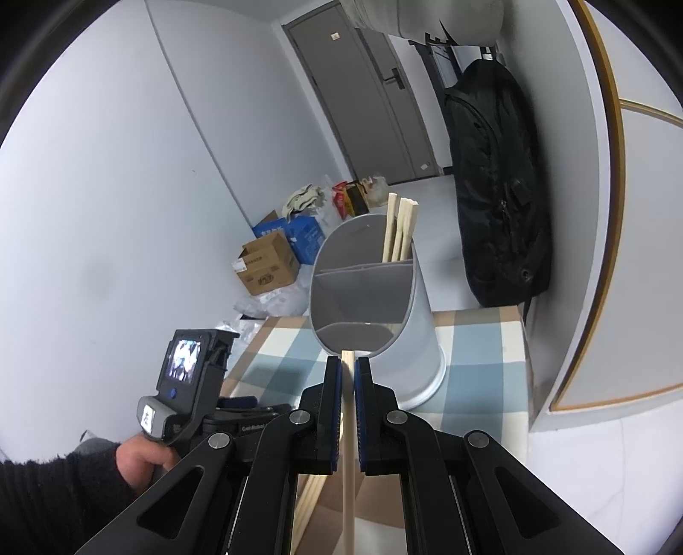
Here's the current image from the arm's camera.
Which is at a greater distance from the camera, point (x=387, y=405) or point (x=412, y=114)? Point (x=412, y=114).
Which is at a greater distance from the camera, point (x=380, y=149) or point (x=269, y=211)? Point (x=380, y=149).
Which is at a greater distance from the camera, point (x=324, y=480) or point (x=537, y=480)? Point (x=324, y=480).
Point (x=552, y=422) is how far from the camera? 16.0 inches.
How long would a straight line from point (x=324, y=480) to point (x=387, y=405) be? 8.1 inches.
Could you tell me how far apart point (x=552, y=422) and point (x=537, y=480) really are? 23.7 inches.
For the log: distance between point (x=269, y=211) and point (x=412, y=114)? 57.1 inches.
